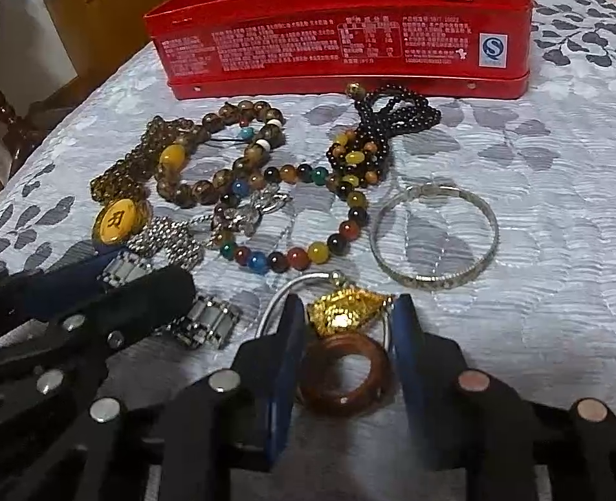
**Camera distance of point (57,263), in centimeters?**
19cm

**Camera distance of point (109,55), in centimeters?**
130cm

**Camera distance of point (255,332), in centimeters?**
14cm

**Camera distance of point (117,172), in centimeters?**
21cm

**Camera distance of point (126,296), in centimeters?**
11cm

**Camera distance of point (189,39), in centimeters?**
22cm

